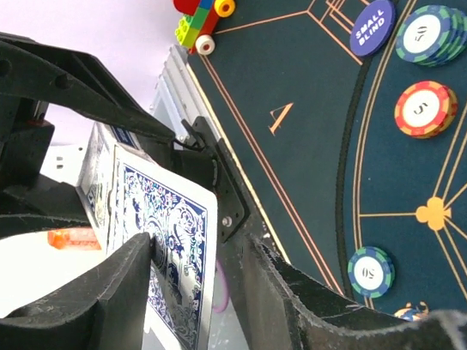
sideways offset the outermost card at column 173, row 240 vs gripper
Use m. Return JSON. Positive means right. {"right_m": -0.008}
